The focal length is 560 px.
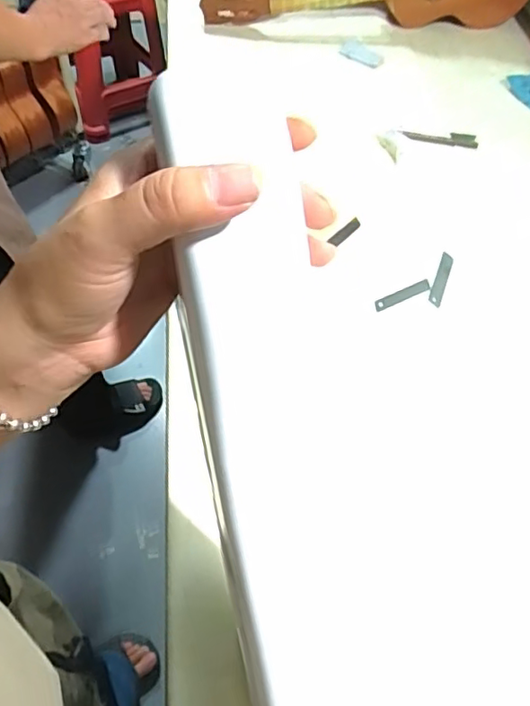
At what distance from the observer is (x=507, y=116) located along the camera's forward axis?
0.939 metres

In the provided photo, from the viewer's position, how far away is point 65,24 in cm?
78.4

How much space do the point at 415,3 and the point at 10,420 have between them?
112.5 centimetres

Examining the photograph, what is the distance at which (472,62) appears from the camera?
1.037 m

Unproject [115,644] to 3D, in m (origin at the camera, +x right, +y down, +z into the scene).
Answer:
(-0.288, 0.561, 1.085)

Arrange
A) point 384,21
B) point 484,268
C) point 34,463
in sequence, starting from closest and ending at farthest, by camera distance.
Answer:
point 484,268, point 384,21, point 34,463

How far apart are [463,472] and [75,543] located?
915 mm

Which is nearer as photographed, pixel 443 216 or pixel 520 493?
pixel 520 493

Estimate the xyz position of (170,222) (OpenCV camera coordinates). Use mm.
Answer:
(-28, -39, 168)

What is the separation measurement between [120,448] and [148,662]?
1.561 ft

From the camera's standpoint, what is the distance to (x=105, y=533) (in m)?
1.231

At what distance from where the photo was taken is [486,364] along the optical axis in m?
0.670

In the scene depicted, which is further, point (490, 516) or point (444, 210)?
point (444, 210)

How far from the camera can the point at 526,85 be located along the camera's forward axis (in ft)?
3.274

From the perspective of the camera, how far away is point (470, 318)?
0.696 m

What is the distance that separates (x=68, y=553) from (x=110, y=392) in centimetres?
38.0

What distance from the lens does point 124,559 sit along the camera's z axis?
1198mm

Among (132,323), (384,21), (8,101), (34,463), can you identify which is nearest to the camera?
(132,323)

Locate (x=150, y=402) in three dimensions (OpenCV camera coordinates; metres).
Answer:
(-0.282, 0.123, 1.390)

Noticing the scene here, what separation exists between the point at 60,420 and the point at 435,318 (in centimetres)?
98.7

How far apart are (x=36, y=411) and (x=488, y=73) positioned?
1.057 m

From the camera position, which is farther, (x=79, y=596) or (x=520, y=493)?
(x=79, y=596)

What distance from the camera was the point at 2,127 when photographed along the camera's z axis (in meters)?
1.563
